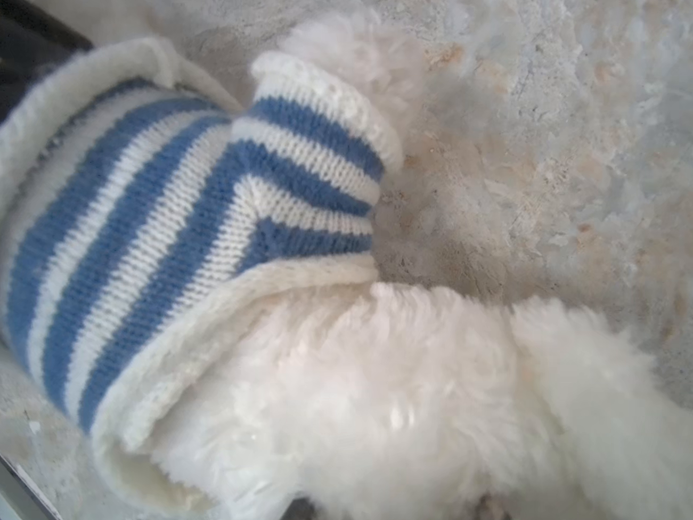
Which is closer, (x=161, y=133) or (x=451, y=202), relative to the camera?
(x=161, y=133)

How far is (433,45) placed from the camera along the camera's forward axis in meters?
0.213

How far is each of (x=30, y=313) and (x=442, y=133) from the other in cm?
18.0

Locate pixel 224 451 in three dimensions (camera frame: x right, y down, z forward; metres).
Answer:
(-0.030, 0.045, 0.089)

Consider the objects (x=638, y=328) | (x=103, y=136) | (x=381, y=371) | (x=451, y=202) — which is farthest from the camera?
(x=451, y=202)

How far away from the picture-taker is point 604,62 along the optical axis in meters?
0.180

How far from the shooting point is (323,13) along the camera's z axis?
24.3 centimetres

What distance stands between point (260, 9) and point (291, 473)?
26.9 cm

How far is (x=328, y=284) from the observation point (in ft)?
0.310

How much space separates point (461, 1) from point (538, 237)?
13.9 cm

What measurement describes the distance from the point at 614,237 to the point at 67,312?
20.4 centimetres

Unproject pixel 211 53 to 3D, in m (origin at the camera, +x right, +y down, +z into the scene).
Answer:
(-0.085, -0.125, 0.263)

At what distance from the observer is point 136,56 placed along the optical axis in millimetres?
120

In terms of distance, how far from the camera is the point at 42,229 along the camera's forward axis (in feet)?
0.343

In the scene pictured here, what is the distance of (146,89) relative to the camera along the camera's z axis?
0.116 m

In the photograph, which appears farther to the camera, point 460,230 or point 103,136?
point 460,230

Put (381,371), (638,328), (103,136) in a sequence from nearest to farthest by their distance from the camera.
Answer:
(381,371), (103,136), (638,328)

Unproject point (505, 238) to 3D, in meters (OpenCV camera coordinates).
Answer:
(0.079, -0.009, 0.171)

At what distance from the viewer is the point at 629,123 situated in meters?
0.168

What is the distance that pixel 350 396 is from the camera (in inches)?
3.12

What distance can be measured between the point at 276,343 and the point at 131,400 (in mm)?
39

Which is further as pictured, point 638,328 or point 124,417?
point 638,328

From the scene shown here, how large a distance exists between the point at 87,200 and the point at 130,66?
41 millimetres
